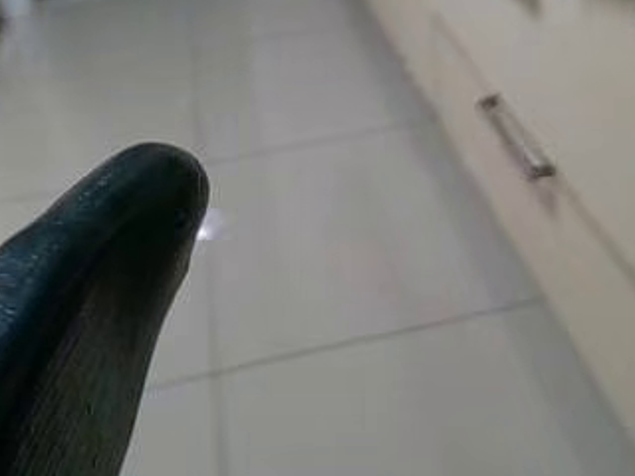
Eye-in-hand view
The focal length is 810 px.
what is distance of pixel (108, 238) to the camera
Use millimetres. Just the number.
79

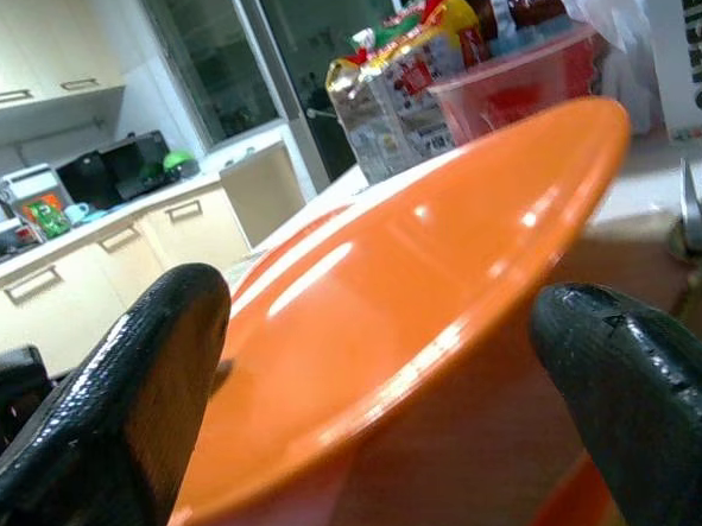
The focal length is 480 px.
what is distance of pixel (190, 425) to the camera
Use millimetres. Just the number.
79

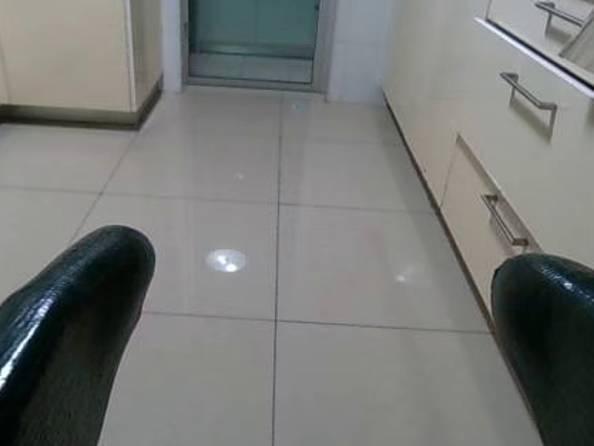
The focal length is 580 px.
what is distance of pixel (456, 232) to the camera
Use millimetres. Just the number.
1319

